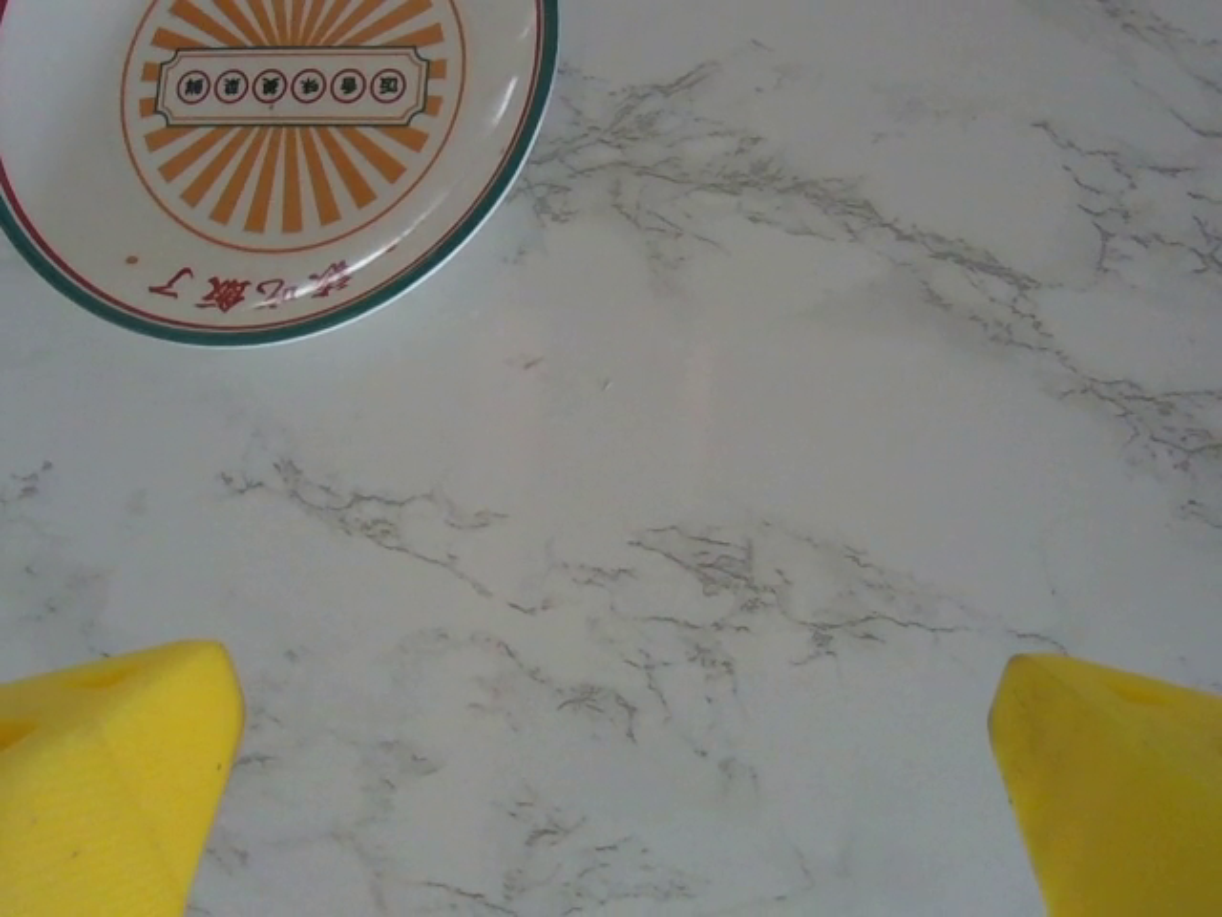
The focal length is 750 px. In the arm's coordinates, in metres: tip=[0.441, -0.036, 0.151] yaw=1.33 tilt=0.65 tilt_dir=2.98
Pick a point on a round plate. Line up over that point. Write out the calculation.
Round plate: pixel (231, 172)
Going straight down, the gripper lands at: (644, 611)
Gap right in the image ≈ -0.144 m
Gap up in the image ≈ 0.146 m
Image right, in the arm's axes = (cos(yaw), sin(yaw)) = (cos(1.33), sin(1.33)) = (0.238, 0.971)
Image up, in the arm's axes = (-sin(yaw), cos(yaw)) = (-0.971, 0.238)
Move = gap right · image right + gap up · image up = -0.144 · (0.238, 0.971) + 0.146 · (-0.971, 0.238) = (-0.176, -0.105) m
Target = tip + move = (0.441, -0.036) + (-0.176, -0.105) = (0.265, -0.141) m
Distance to move = √((-0.176)² + (-0.105)²) = 0.205 m
Lined up to begin with (within 0.02 m)? 0.205 ≥ 0.02, so no
